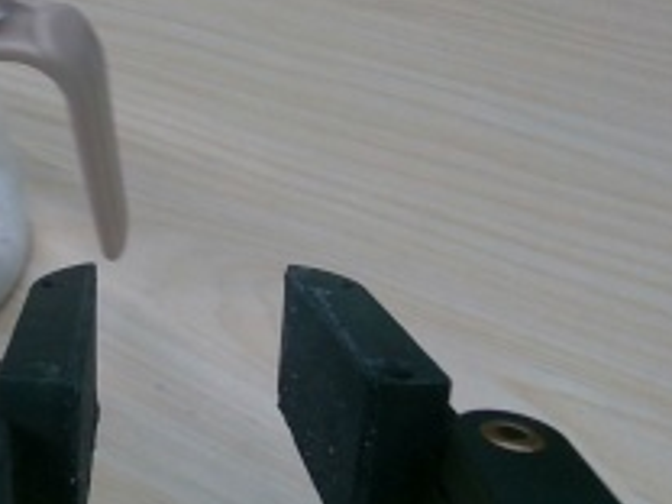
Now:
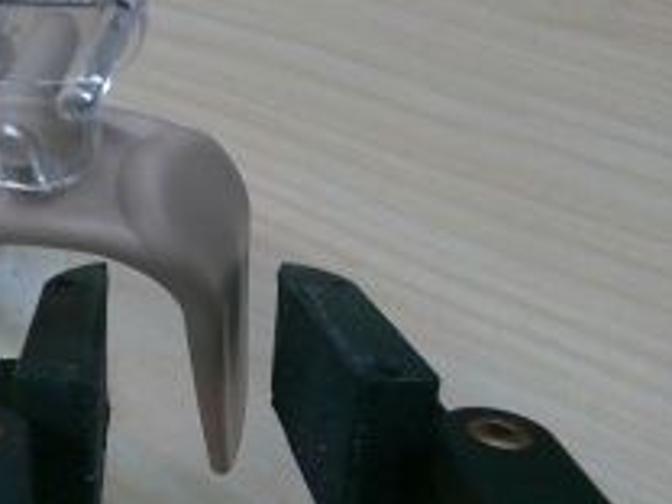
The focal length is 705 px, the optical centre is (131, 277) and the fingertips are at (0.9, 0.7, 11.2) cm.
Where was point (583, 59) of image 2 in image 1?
[381, 29]
